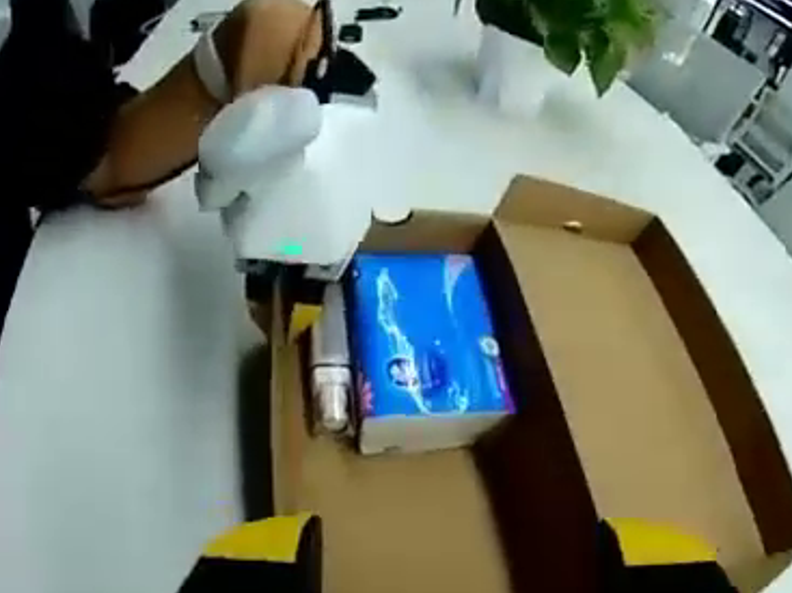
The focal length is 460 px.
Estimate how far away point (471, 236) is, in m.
0.34
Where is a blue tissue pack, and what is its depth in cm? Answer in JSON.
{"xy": [428, 354], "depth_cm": 28.4}
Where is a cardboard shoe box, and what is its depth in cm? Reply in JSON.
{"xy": [460, 559], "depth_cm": 26.3}
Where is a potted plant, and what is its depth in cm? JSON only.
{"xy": [557, 9], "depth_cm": 53.0}
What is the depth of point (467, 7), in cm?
120.1
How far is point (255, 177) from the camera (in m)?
0.16
